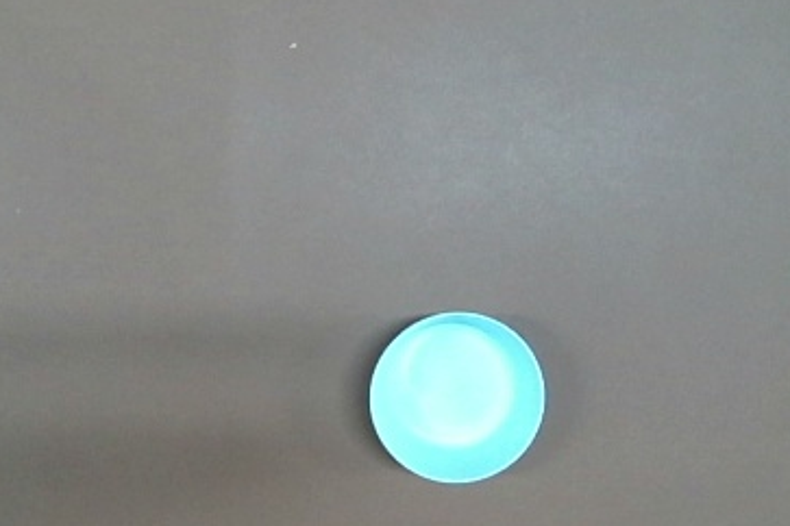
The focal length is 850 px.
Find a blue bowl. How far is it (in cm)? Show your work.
Location: (460, 381)
Edge pixels: (371, 397), (542, 397)
Size in pixels = 542 - 371 = 171 px
True size ≈ 12.1 cm
Depth = focal length × true size / size in pixels = 850 × 12.1 / 171 = 60.1 cm
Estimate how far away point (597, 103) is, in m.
0.599
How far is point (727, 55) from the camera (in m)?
0.592
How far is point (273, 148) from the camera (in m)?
0.612
